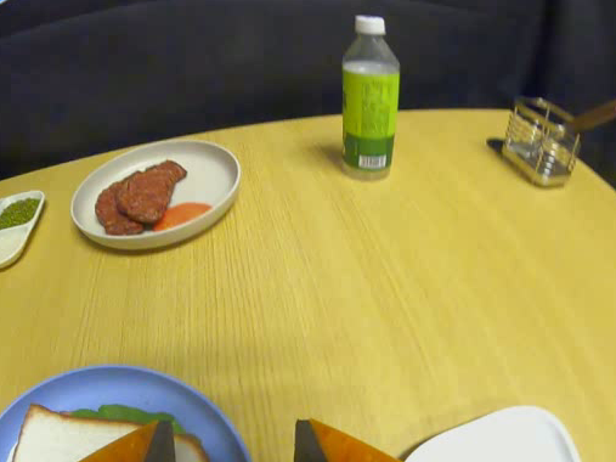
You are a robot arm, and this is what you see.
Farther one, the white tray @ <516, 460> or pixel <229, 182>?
pixel <229, 182>

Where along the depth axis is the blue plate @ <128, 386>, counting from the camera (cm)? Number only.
22.6

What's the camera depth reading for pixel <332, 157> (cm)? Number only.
50.7

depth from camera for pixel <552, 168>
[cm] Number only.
46.3

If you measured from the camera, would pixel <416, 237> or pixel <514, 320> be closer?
pixel <514, 320>

